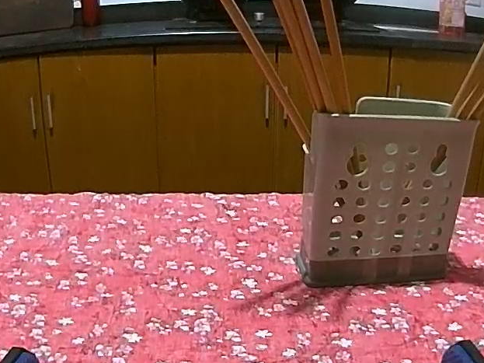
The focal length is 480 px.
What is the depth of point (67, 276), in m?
0.390
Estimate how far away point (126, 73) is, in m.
1.417
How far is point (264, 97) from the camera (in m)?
1.486
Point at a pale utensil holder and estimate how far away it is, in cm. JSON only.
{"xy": [383, 167], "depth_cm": 34.8}
